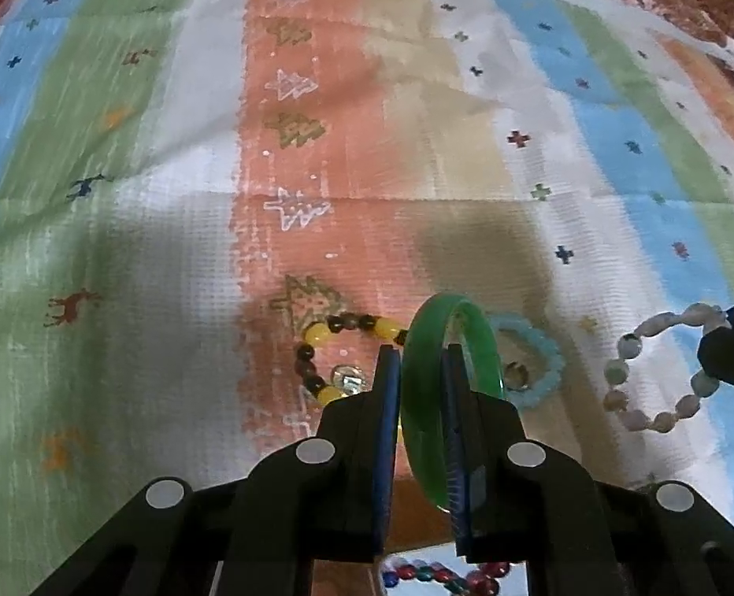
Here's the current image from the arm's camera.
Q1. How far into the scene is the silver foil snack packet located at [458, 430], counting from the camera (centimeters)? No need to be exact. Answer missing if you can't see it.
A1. missing

Q2. Does the photo show a striped cloth? (Y/N)
A2. Y

Q3. Pixel [481, 42] — depth (centimeters)? No need to be exact.
A3. 47 cm

